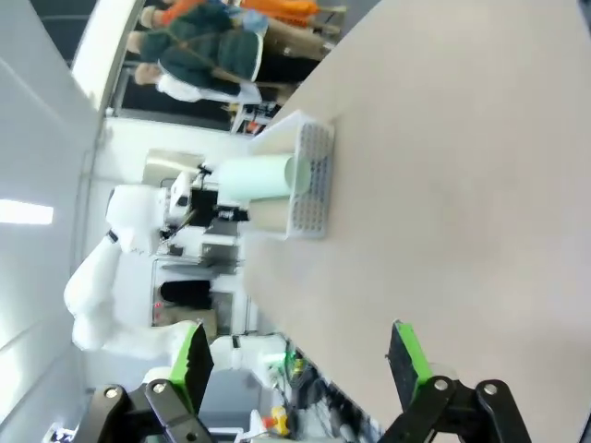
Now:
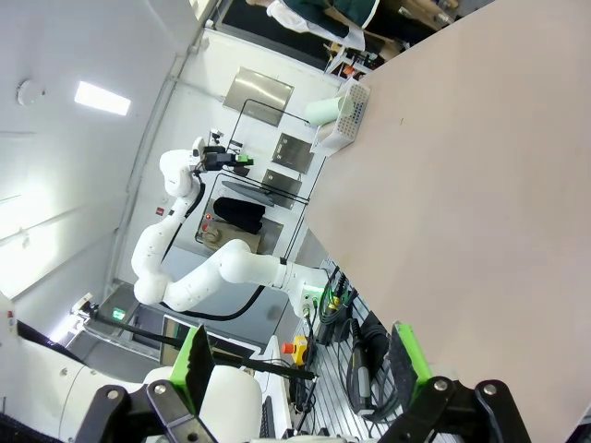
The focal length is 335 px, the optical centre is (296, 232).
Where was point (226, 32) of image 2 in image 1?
[127, 117]
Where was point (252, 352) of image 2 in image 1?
[235, 434]
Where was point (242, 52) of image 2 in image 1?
[147, 133]
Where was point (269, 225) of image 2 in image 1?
[219, 297]
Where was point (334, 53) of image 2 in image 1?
[234, 112]
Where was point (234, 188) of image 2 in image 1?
[174, 270]
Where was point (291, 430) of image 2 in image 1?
out of view
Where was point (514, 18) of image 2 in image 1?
[389, 31]
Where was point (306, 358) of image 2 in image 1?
[289, 426]
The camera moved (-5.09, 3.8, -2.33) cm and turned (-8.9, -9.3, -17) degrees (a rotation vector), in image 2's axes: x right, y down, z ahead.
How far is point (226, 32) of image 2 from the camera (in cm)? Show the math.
Same point in image 1: (127, 117)
Lens distortion: too large to triangulate
Estimated depth: about 366.2 cm
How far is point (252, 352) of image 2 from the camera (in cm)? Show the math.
Same point in image 1: (235, 434)
Lens distortion: too large to triangulate
Estimated depth: about 112.4 cm
